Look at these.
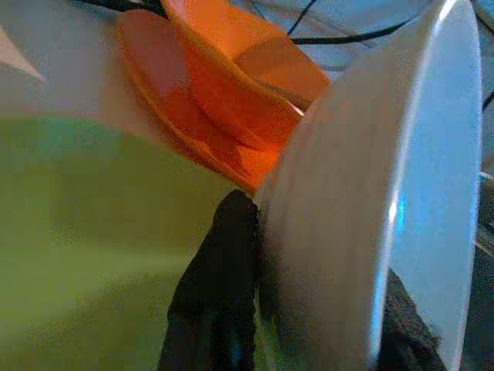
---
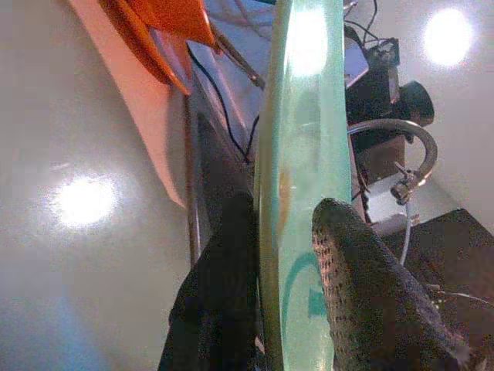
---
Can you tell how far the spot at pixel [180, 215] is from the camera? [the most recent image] I'd say 0.218 meters.
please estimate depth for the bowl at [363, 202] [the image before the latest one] About 0.053 meters from the camera.
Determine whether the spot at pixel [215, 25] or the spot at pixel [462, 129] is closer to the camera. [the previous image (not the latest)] Should be the spot at pixel [462, 129].
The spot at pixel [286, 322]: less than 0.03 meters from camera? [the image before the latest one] no
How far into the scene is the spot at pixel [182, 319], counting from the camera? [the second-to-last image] Roughly 0.061 meters.
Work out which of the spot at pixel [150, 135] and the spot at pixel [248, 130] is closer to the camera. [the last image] The spot at pixel [150, 135].
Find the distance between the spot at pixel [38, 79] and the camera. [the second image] That's 0.124 meters.
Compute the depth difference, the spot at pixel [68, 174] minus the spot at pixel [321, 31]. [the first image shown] I'd say -0.260 meters.
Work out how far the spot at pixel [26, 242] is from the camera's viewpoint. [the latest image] That's 0.095 meters.
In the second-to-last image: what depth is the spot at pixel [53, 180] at The spot at pixel [53, 180] sits about 0.128 meters away.
